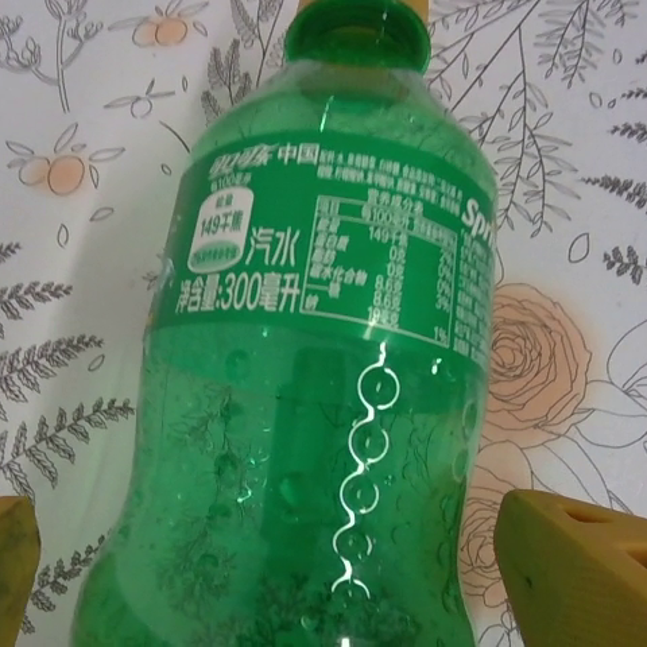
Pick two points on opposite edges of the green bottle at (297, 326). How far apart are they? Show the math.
Physical size ≈ 5.4 cm
Endpoints: (149, 318), (490, 338)
Size in pixels = √((490 - 149)² + (338 - 318)²) = 342 px
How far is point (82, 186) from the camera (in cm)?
15.2
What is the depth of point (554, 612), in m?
0.076
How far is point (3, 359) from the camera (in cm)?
13.8
